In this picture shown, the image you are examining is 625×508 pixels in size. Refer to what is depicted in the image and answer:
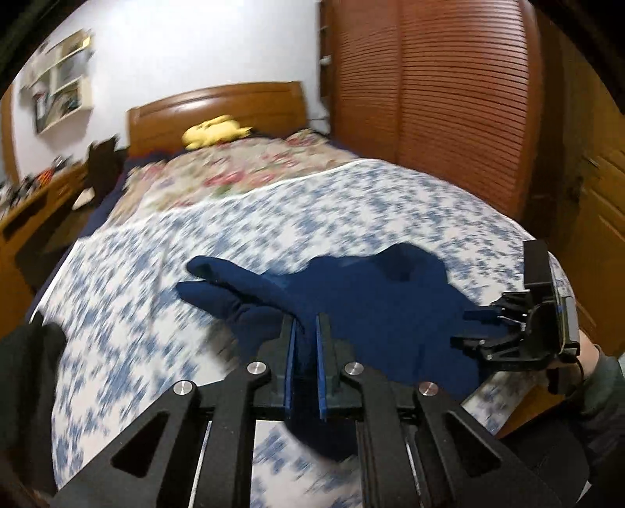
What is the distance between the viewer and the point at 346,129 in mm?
1405

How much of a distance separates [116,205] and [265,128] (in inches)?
47.73

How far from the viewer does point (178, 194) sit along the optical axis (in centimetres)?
81.4

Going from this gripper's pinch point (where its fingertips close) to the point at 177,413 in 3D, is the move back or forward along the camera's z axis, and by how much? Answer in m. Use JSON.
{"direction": "back", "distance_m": 0.079}

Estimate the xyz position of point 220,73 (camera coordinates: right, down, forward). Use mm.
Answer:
(-641, -1412, 1305)

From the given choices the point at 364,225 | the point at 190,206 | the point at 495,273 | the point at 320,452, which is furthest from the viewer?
the point at 190,206

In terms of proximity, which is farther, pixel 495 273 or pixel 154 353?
pixel 495 273

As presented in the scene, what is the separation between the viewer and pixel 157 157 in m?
1.253

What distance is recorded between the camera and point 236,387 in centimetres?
6.5

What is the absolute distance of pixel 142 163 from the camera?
120.4 cm

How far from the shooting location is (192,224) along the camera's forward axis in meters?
0.601

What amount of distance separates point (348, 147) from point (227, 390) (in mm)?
1455

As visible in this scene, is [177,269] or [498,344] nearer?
[498,344]

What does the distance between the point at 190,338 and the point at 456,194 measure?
818 millimetres

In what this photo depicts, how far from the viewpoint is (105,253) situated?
499 millimetres

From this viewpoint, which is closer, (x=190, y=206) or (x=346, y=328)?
(x=346, y=328)

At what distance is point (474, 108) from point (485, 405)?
0.918m

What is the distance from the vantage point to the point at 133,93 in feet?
3.591

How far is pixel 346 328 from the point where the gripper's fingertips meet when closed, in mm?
177

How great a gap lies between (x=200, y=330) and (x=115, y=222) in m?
0.679

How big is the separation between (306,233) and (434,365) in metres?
0.404

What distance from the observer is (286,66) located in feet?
4.742

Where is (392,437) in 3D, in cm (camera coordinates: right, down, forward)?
(2.1, 4.3, 4.5)

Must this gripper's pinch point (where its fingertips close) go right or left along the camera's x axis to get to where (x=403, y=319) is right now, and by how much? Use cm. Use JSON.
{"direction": "right", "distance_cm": 12.7}

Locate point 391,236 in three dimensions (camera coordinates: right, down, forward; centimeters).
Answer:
(19.6, -6.0, 53.2)

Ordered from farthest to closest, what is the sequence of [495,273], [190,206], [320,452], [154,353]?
[190,206]
[495,273]
[154,353]
[320,452]

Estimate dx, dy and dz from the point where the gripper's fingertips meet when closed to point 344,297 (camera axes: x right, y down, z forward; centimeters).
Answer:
(5.4, 1.5, 21.0)
